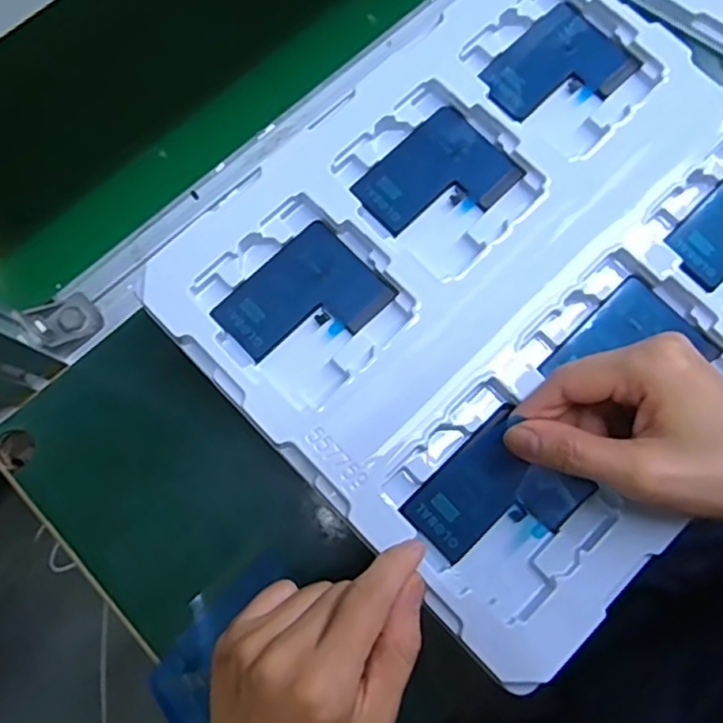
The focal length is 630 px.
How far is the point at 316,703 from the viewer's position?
0.23 metres

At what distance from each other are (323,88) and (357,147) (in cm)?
11.8

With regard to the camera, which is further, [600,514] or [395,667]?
[600,514]

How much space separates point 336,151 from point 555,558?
23.9 cm

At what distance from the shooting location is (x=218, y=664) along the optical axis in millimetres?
267

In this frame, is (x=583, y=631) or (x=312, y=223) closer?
(x=583, y=631)

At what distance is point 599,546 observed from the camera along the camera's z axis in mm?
305

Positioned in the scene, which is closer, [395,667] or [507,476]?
[395,667]

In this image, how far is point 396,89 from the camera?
354 mm

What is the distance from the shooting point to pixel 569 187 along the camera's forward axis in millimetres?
342

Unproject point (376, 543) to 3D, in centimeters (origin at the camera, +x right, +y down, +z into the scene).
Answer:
(0.7, 8.7, 30.1)

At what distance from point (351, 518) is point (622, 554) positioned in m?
0.13

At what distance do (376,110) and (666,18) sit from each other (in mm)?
250

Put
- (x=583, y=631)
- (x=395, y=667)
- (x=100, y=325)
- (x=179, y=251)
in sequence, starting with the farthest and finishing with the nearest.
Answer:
1. (x=100, y=325)
2. (x=179, y=251)
3. (x=583, y=631)
4. (x=395, y=667)

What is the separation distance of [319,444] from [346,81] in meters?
0.26

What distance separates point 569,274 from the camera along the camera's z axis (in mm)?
330

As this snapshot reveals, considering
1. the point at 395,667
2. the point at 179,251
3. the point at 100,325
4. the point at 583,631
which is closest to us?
the point at 395,667

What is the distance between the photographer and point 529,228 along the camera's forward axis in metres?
0.34

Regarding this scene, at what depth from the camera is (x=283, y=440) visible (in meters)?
0.31

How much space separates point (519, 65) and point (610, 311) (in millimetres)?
152

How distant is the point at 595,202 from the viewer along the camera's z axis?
337 mm

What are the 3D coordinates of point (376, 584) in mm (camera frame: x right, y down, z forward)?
(6, 93, 265)

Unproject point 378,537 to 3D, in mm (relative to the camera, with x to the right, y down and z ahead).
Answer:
(8, 84, 302)
